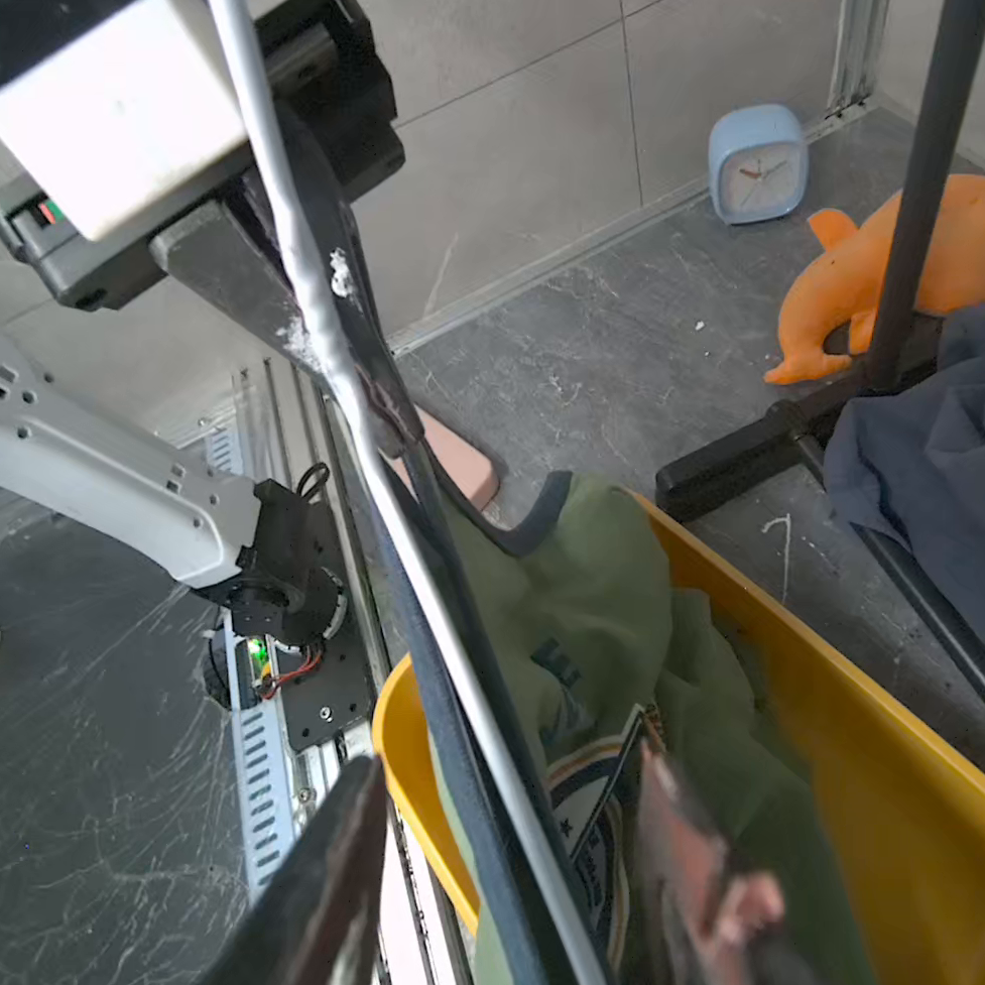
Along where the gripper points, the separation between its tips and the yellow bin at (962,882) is 16.5 centimeters.
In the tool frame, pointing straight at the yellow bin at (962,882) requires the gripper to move down.
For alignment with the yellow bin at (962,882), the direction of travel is right.
